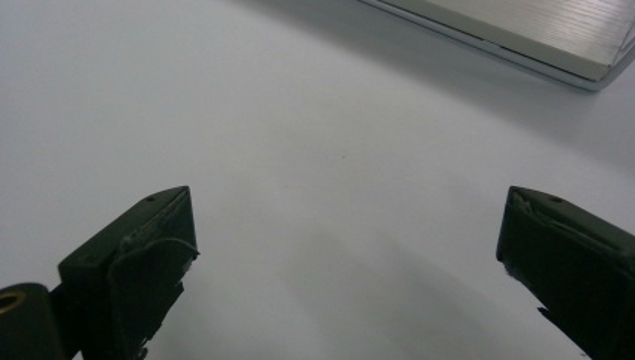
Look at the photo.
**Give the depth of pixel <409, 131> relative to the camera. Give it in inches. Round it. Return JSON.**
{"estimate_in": 6}

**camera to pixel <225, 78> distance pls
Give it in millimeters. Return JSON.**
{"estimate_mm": 189}

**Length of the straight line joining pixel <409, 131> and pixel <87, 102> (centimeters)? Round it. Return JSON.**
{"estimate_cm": 18}

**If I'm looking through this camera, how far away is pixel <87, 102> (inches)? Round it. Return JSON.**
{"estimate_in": 7}

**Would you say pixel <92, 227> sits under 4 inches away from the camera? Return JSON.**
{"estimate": false}

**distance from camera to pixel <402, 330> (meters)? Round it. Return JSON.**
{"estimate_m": 0.12}

